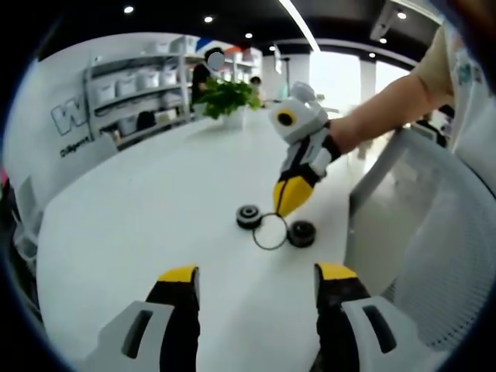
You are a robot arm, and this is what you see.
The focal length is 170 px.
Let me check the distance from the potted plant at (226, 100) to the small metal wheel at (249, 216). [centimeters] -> Roughly 72.1 cm.
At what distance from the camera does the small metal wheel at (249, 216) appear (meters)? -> Roughly 0.259 m.
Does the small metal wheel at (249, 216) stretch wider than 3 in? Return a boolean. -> False
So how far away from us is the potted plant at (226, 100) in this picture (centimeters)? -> Roughly 75.3 cm.
